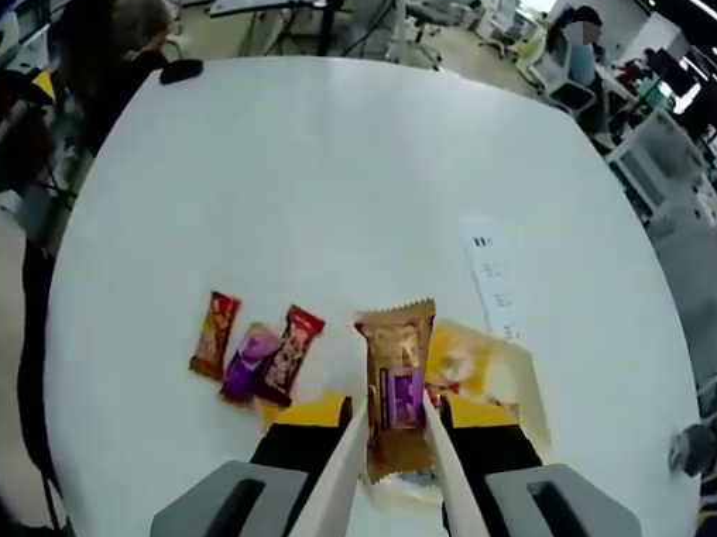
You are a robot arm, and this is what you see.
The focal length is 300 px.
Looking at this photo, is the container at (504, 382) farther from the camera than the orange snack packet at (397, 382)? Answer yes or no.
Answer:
yes
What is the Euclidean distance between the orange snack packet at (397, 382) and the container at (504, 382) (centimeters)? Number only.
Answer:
22.3
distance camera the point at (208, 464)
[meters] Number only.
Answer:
0.208
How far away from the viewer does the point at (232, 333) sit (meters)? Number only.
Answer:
0.269
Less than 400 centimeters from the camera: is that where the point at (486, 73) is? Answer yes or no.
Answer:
yes
